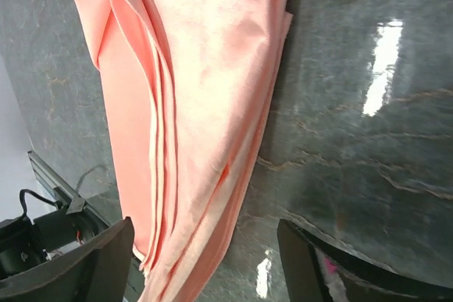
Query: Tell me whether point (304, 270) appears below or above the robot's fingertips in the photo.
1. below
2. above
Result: 1.
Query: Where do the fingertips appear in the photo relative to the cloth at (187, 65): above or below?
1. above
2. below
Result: 2.
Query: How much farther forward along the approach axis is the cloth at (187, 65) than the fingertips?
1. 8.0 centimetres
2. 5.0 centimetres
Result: 1.
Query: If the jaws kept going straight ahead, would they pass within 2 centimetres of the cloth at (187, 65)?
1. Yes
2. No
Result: 2.
